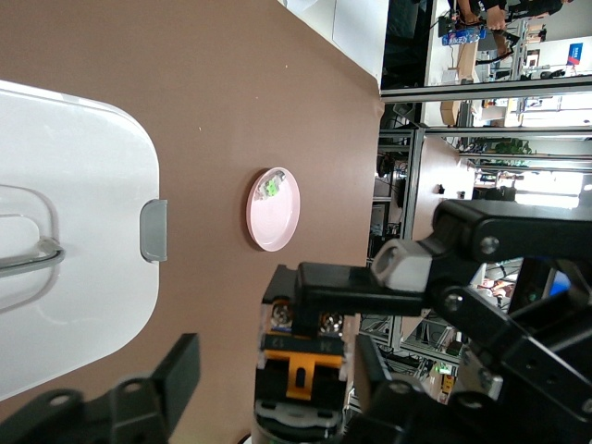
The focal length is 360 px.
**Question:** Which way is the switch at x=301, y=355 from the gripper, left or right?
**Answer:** right

